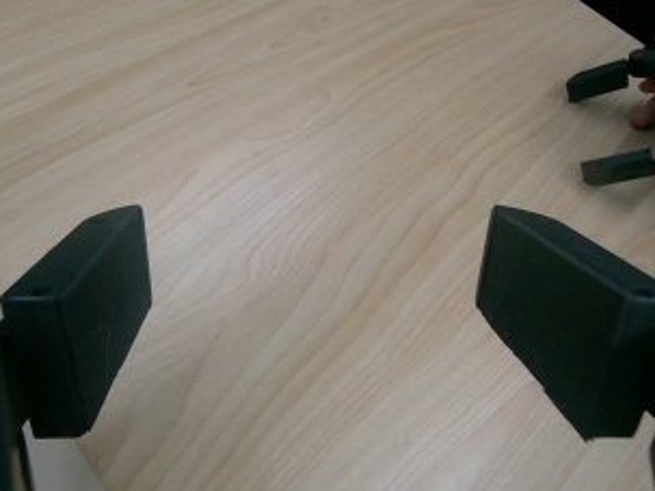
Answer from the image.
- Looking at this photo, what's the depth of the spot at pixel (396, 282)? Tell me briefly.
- Close to 0.29 metres.
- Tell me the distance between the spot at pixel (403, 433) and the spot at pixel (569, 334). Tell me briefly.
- Somewhere around 0.19 metres.
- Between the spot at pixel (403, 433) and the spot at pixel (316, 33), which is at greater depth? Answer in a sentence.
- The spot at pixel (316, 33) lies farther out.
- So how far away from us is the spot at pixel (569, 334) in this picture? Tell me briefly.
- Approximately 0.09 metres.
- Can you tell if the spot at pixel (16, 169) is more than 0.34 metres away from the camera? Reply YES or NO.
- NO
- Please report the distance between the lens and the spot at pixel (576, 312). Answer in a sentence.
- That's 0.08 metres.
